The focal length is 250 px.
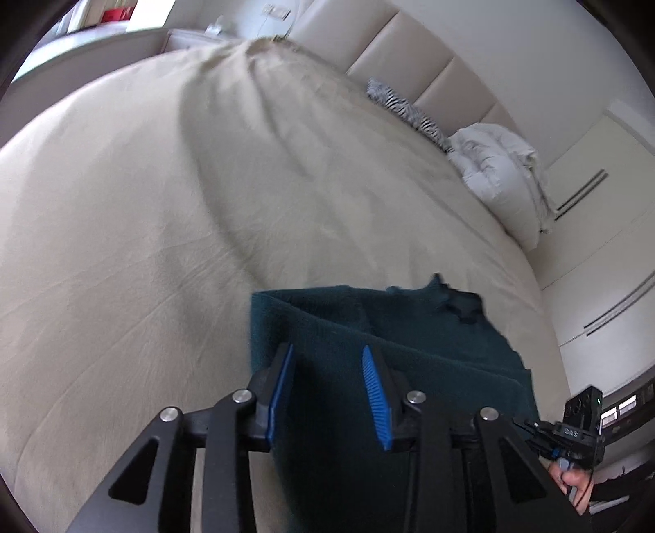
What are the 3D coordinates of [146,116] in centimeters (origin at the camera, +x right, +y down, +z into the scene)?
(-16.4, -15.0, 14.2)

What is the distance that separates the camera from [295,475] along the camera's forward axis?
87 millimetres

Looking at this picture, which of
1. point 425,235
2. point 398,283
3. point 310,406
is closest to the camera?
point 310,406

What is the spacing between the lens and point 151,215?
0.11 m

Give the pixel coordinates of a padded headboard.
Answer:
(409, 62)

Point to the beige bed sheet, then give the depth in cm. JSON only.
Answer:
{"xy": [143, 246], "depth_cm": 10.3}

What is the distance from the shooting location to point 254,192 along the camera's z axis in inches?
6.92

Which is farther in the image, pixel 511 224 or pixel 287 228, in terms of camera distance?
pixel 511 224

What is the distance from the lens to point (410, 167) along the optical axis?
20.31 inches

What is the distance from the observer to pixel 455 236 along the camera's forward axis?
1.371 ft

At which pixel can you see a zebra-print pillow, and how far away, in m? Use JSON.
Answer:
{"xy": [405, 111], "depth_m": 1.016}

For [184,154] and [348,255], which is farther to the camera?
[348,255]

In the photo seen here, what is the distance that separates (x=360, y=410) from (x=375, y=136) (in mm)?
553

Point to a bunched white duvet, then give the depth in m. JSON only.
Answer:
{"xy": [500, 172], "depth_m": 0.814}

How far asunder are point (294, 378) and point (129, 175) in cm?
16.2

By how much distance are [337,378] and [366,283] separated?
0.312 feet

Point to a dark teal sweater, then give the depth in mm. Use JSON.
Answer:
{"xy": [409, 353], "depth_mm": 158}

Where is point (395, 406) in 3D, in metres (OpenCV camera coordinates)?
(0.021, 0.040, 0.071)

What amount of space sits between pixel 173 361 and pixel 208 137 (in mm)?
187

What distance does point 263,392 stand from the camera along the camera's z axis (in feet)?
0.25

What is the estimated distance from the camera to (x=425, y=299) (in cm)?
22.6

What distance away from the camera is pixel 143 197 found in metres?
0.11
